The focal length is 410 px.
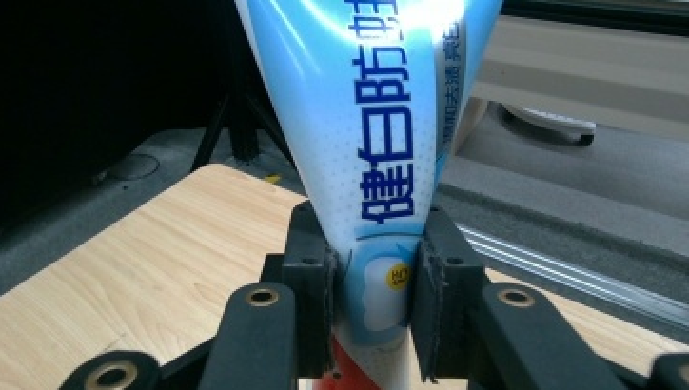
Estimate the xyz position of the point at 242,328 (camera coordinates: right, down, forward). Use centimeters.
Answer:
(-1.6, 2.0, 6.2)

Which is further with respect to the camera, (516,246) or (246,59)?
(246,59)

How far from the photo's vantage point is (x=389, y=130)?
0.256 feet

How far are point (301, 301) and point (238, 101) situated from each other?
1.599 meters

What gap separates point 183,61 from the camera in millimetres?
1577

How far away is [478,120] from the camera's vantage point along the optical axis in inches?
77.93

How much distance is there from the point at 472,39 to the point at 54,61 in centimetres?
146.1

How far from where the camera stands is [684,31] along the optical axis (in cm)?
85.1

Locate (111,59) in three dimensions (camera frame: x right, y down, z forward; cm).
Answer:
(-76.7, -44.4, 133.5)

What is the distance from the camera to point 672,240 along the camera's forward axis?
1339 millimetres

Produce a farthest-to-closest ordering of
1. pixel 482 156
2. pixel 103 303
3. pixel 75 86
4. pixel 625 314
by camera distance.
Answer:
pixel 482 156 → pixel 75 86 → pixel 625 314 → pixel 103 303

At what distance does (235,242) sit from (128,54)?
120.7 cm

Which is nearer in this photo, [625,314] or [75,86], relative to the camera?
[625,314]

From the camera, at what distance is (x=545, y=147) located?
178.6cm

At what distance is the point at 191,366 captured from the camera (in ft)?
0.212

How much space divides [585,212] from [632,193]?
0.793 ft

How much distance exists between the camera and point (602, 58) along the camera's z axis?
1202mm

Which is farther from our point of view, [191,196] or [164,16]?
[164,16]

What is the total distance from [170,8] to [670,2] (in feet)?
4.652

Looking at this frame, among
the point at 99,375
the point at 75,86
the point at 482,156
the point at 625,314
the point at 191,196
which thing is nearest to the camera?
the point at 99,375

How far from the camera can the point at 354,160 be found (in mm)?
79

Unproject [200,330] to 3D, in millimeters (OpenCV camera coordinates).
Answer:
(-136, 128, 380)

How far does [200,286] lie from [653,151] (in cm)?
198.5
